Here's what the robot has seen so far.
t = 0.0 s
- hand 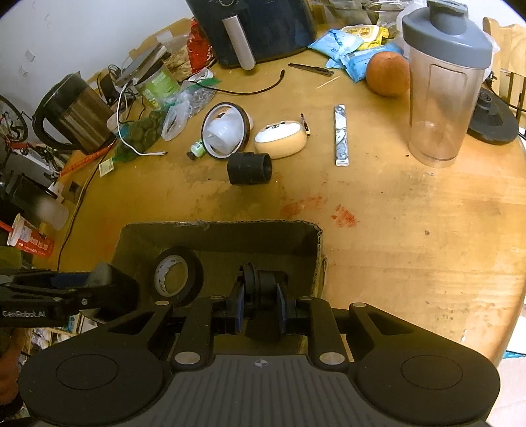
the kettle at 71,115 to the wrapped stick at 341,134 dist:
0.685 metres.
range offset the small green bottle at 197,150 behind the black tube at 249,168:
0.086 metres.
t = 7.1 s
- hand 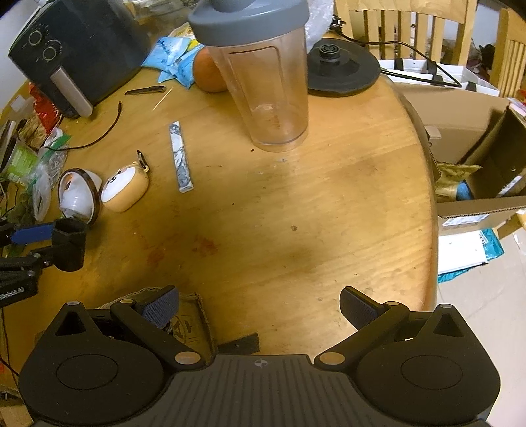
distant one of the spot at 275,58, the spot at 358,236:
The spot at 358,236.
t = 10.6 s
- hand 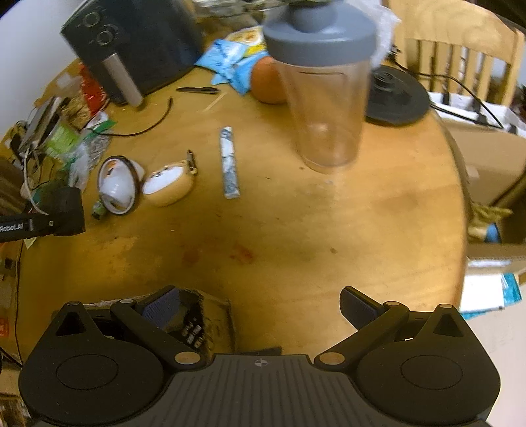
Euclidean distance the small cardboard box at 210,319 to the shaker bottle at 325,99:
0.197 metres.
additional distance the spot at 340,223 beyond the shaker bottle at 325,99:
0.077 metres.
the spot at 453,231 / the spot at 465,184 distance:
0.083 metres.
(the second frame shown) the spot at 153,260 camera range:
0.265 metres.
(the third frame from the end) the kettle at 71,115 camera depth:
0.477 metres.
